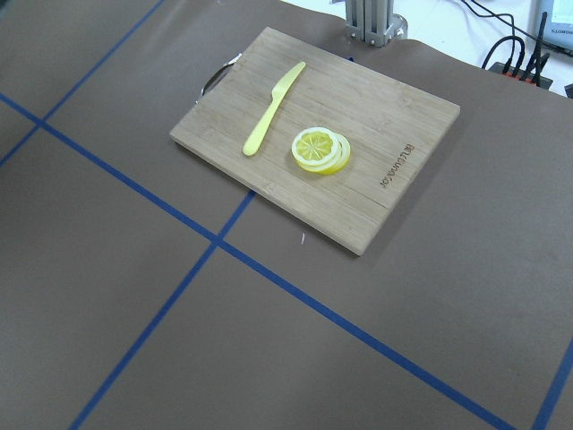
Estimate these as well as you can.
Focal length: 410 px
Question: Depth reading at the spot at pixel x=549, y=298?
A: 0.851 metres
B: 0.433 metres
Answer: B

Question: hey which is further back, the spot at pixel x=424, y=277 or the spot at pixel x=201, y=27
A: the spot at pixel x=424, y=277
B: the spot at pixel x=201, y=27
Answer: B

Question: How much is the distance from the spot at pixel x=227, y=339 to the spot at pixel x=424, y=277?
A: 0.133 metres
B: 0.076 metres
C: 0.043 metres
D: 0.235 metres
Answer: D

